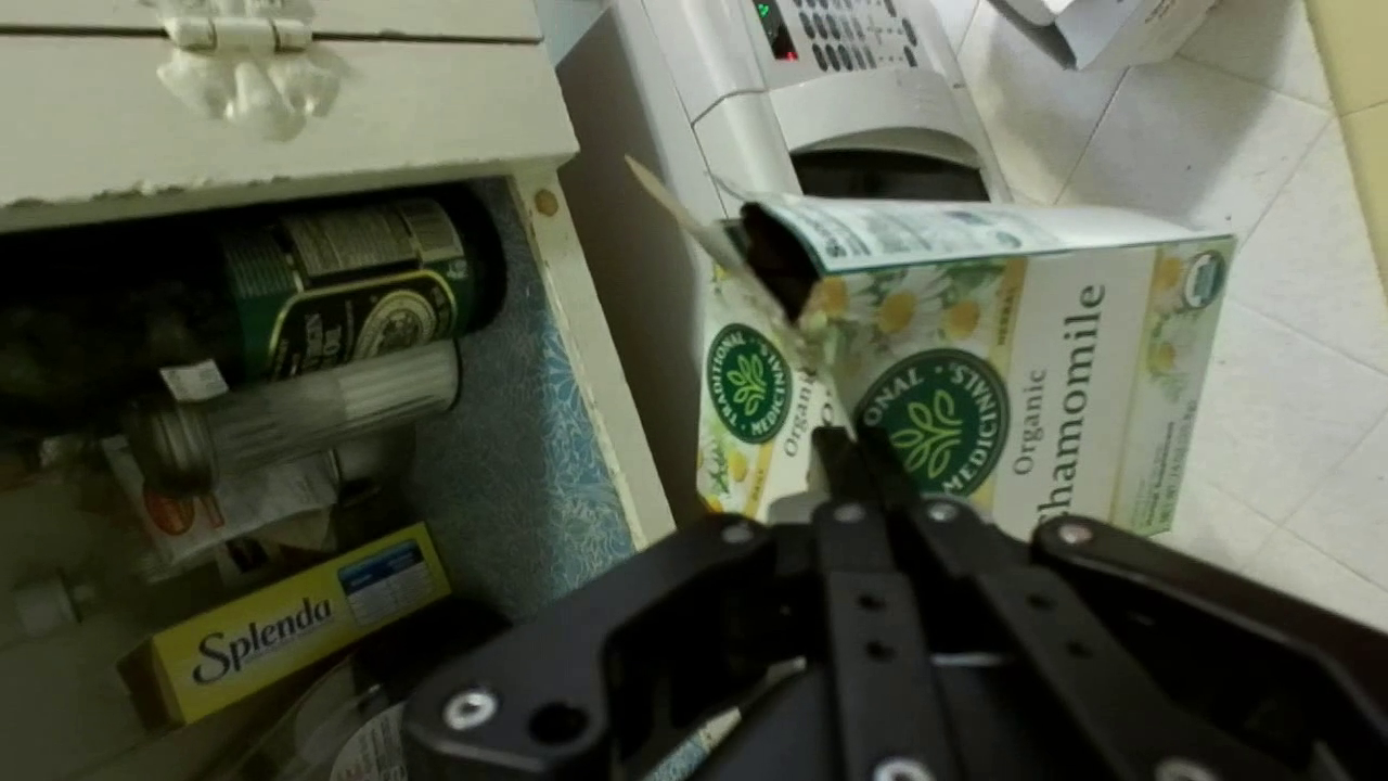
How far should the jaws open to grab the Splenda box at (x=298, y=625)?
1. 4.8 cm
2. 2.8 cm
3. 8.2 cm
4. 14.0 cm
1
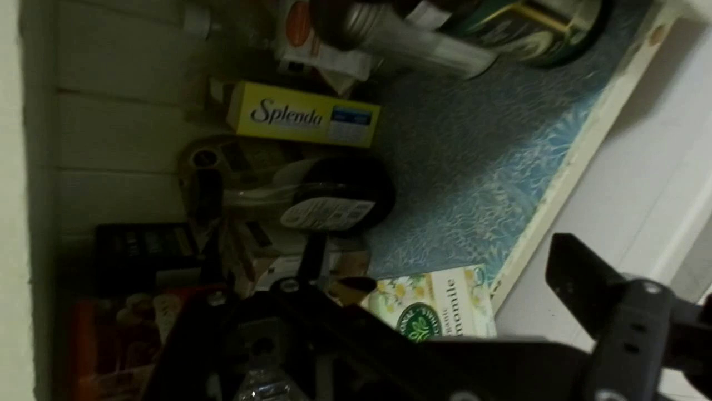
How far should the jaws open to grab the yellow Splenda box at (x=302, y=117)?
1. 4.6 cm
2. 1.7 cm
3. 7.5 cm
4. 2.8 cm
1
